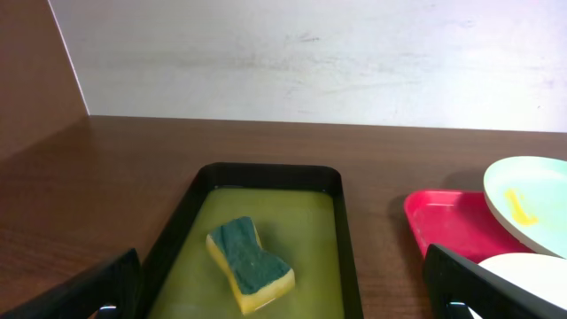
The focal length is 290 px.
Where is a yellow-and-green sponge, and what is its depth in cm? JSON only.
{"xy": [260, 276], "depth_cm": 25.3}
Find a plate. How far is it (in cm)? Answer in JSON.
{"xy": [524, 178], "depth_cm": 38.9}
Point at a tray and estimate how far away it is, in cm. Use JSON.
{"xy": [454, 221], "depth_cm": 34.9}
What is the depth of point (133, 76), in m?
0.61
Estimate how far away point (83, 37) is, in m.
0.58
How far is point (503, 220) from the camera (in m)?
0.31
